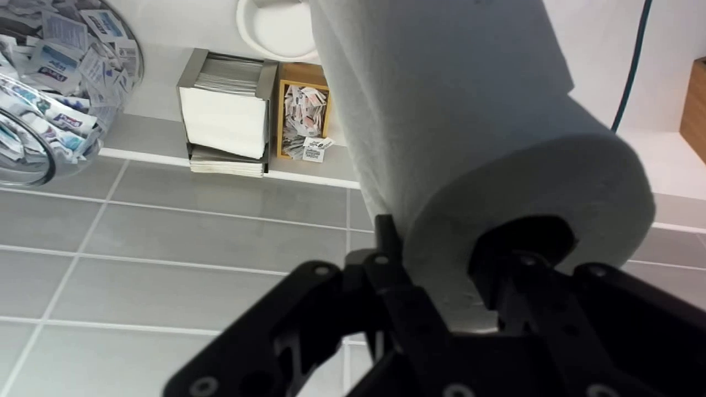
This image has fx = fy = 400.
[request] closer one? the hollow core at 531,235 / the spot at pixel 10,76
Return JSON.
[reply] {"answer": "hollow core at 531,235"}
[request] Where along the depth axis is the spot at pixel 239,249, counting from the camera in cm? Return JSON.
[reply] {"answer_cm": 65.7}
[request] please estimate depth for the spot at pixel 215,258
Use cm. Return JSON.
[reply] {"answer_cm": 63.7}
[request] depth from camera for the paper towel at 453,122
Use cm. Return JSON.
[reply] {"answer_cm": 12.7}
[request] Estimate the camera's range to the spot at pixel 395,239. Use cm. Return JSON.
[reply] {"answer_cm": 14.4}
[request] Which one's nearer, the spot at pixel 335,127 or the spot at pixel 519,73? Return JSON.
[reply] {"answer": "spot at pixel 519,73"}
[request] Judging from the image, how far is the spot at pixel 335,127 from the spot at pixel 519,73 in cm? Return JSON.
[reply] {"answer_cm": 67.1}
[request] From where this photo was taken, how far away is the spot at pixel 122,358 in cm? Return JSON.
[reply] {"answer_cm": 52.3}
